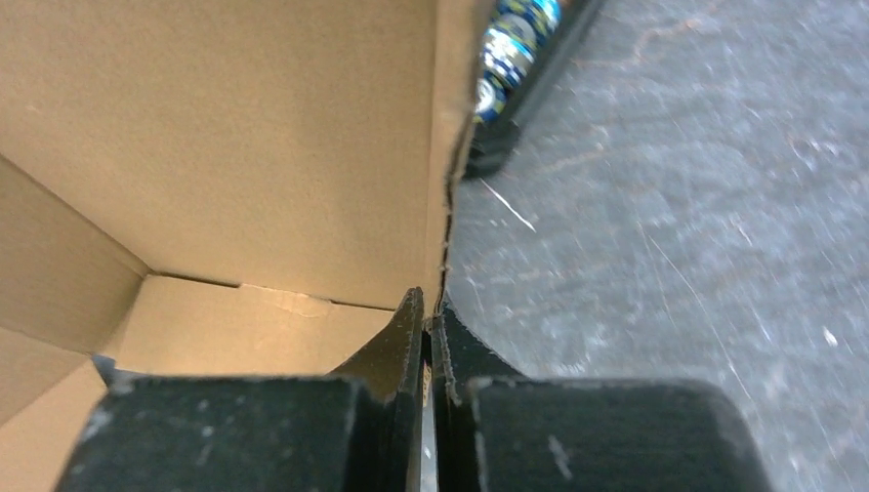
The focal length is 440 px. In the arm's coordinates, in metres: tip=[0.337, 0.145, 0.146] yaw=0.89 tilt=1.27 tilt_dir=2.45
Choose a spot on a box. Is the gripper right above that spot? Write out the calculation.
Box: at (237, 133)
Going straight down, the gripper lands at: (425, 356)
Offset right in the image ≈ -0.061 m
Offset up in the image ≈ 0.045 m
Image right, in the arm's axes = (cos(yaw), sin(yaw)) = (cos(0.89), sin(0.89)) = (0.629, 0.777)
Image up, in the arm's axes = (-sin(yaw), cos(yaw)) = (-0.777, 0.629)
Move = offset right × image right + offset up × image up = -0.061 × (0.629, 0.777) + 0.045 × (-0.777, 0.629) = (-0.073, -0.019) m
Goal = tip + move = (0.337, 0.145) + (-0.073, -0.019) = (0.264, 0.126) m
Distance to move = √((-0.073)² + (-0.019)²) = 0.075 m
Lined up (within 0.02 m)? 0.075 ≥ 0.02, so no
